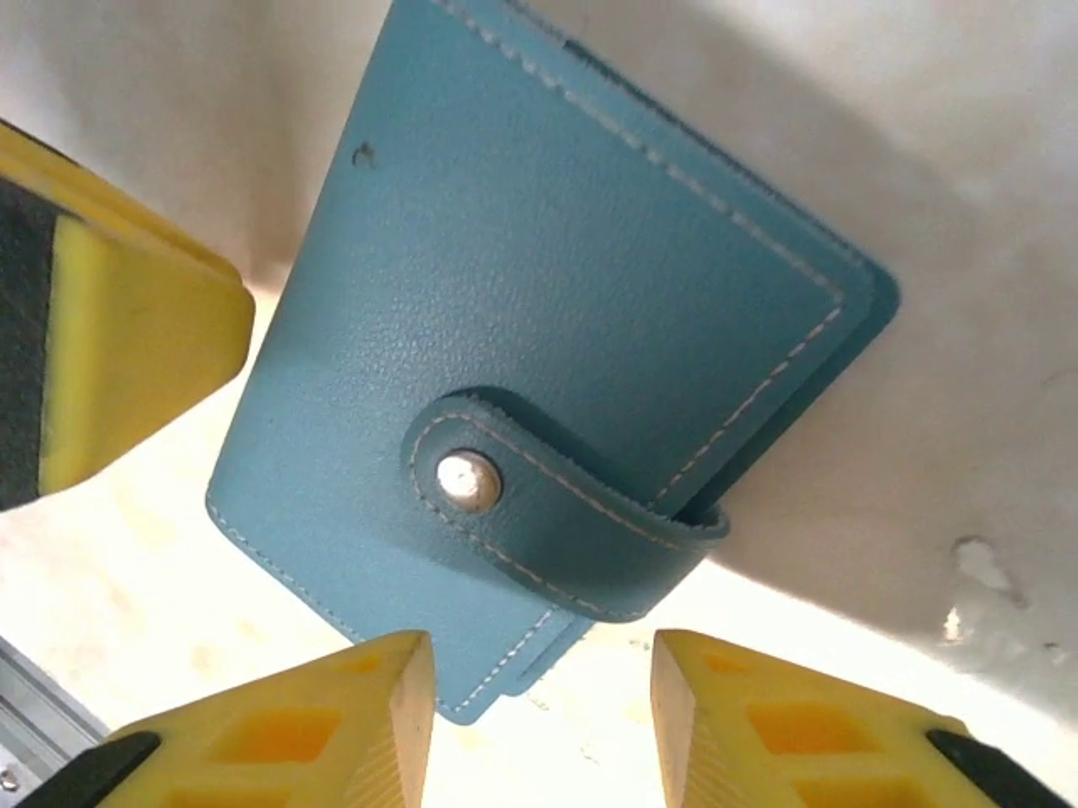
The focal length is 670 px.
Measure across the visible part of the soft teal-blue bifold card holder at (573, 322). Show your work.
Real size ≈ 7.5 cm
Edges: (308, 231), (723, 536)
Size in pixels = sqrt((723 - 308)^2 + (536 - 231)^2) = 515 px
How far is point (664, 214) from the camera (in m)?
0.078
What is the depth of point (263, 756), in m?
0.070
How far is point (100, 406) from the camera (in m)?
0.083
